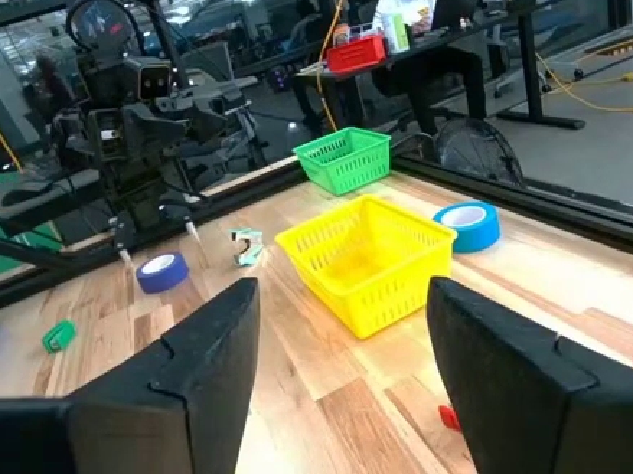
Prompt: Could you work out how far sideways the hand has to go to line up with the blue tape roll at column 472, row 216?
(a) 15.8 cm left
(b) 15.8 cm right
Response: (b)

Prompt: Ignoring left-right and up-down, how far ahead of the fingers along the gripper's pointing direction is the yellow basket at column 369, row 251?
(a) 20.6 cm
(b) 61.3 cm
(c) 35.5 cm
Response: (c)

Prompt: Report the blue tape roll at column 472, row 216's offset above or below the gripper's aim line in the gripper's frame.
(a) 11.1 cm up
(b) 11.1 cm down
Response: (b)

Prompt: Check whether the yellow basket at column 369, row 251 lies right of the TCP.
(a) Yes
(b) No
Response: (a)

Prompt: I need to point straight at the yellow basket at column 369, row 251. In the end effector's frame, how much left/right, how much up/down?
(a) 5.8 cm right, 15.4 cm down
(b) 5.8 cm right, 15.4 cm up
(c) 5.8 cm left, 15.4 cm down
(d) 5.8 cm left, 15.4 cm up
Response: (a)

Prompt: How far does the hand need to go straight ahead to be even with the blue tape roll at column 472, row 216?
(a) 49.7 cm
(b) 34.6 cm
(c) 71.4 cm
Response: (b)

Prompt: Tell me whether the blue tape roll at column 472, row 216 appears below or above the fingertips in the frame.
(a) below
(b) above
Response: (b)

